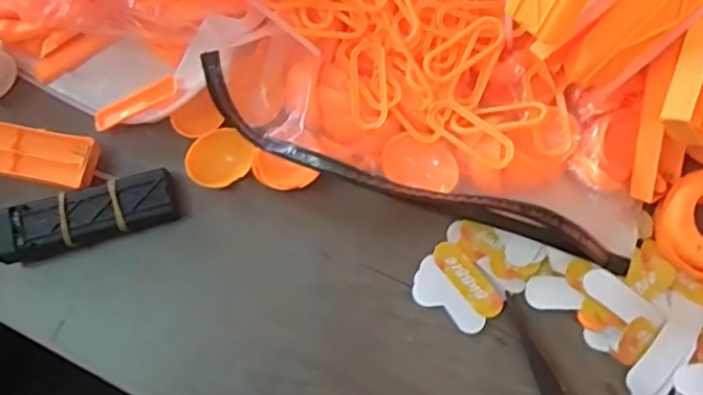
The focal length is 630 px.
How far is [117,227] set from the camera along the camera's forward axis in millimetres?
382

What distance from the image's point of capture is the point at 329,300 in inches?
15.44

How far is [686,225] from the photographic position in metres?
0.367

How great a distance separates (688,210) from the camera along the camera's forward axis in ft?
1.197

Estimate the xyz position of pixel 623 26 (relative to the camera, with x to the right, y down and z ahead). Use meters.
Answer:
(0.132, -0.084, 0.318)

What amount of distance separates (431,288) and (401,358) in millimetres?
46

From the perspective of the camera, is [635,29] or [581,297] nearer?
[635,29]

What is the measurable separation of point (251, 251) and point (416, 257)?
0.102m

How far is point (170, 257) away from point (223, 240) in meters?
0.036

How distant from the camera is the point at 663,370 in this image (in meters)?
0.369

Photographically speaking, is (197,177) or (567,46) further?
(197,177)

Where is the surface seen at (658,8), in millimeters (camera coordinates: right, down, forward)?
(142, -88, 303)

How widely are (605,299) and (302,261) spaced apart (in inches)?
7.04

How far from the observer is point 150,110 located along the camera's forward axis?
392 mm

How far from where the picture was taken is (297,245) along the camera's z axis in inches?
15.59

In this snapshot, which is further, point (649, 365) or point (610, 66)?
point (649, 365)

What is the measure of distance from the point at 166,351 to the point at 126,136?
0.470 feet

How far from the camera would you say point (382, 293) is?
1.280ft

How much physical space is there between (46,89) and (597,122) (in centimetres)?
34.8

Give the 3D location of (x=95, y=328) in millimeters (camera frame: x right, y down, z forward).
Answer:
(-159, 81, 383)

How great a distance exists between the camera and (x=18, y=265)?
387mm
